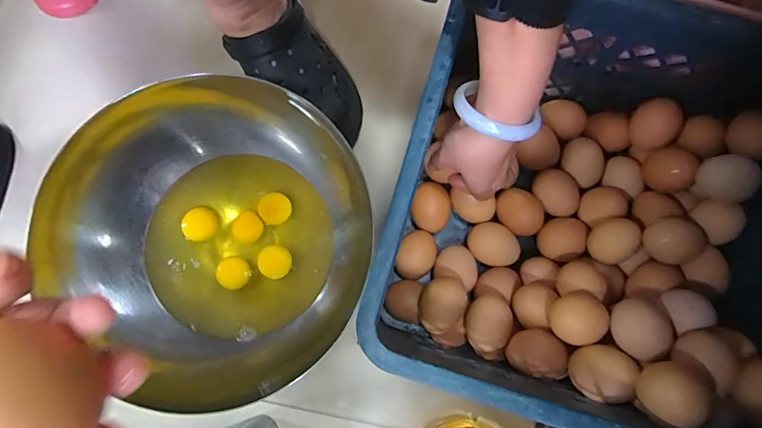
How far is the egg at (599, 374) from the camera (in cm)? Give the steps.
Opposite edges: (567, 372), (639, 372)
Actual span ≈ 5.8 cm
Span in pixels = 639 − 567 = 72 px
Focal length ≈ 430 px
Depth = focal length × actual span / span in pixels = 430 × 5.8 / 72 = 34.6 cm
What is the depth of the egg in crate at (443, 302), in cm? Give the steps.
Opposite edges: (441, 277), (441, 334)
Actual span ≈ 5.4 cm
Span in pixels = 334 − 277 = 57 px
Depth = focal length × actual span / span in pixels = 430 × 5.4 / 57 = 40.7 cm
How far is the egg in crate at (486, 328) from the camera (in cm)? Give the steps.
Opposite edges: (489, 294), (489, 354)
Actual span ≈ 5.6 cm
Span in pixels = 354 − 294 = 60 px
Depth = focal length × actual span / span in pixels = 430 × 5.6 / 60 = 40.1 cm
